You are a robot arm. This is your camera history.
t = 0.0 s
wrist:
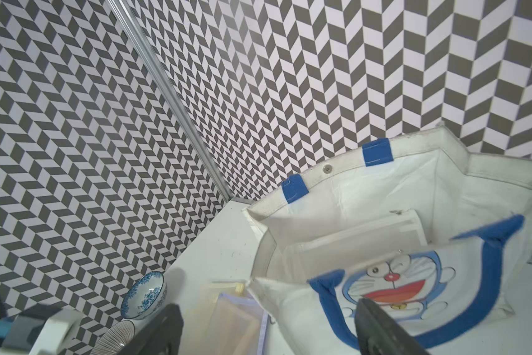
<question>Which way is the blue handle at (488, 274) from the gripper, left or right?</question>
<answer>right</answer>
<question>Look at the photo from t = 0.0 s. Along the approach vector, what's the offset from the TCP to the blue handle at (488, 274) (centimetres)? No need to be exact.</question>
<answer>about 8 centimetres</answer>
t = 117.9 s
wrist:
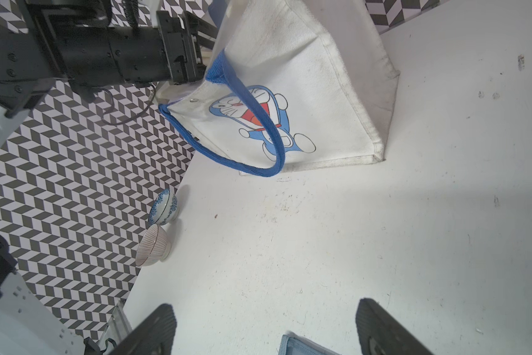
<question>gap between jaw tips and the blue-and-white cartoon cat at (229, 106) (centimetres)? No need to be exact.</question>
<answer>about 26 centimetres</answer>
